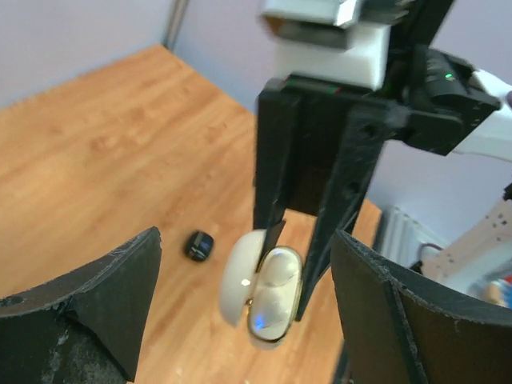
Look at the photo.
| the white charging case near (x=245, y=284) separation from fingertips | 3.2 cm. |
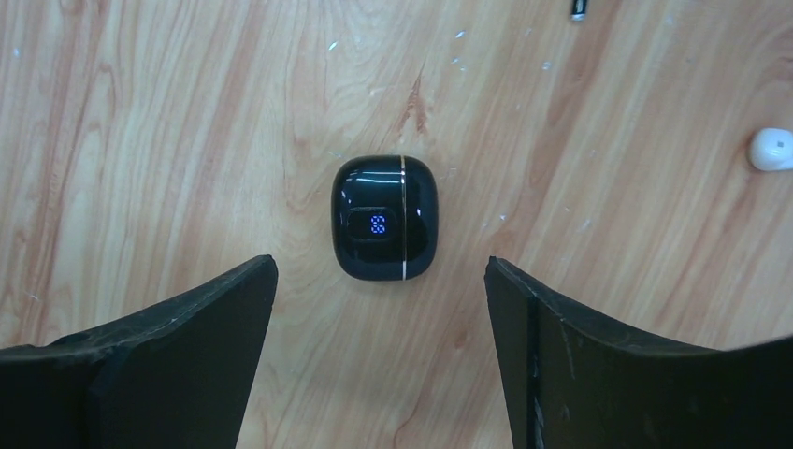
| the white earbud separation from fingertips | 18.6 cm. |
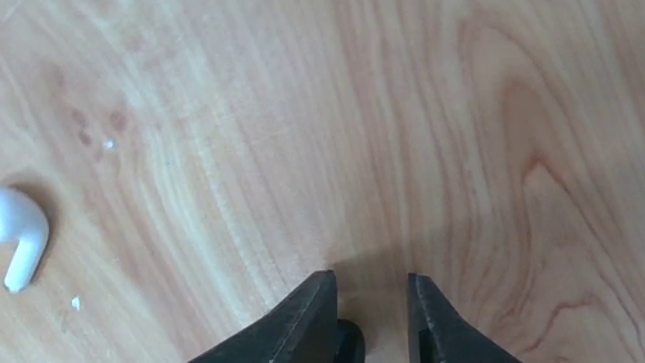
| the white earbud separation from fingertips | 9.9 cm. |
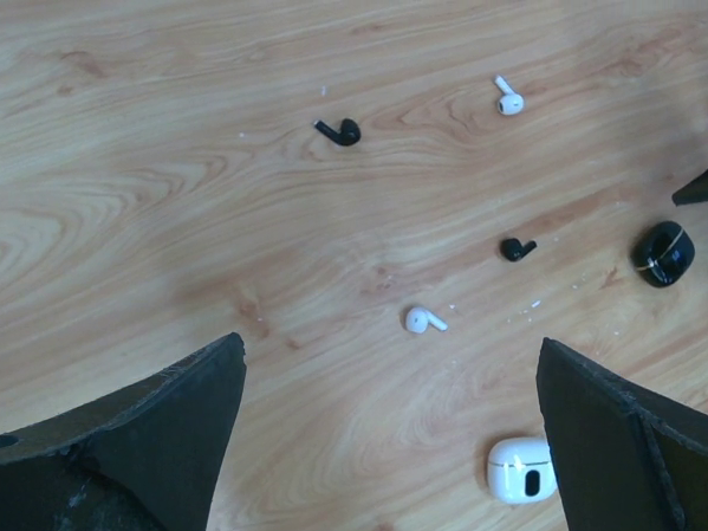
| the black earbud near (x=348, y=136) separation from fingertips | 23.0 cm. |
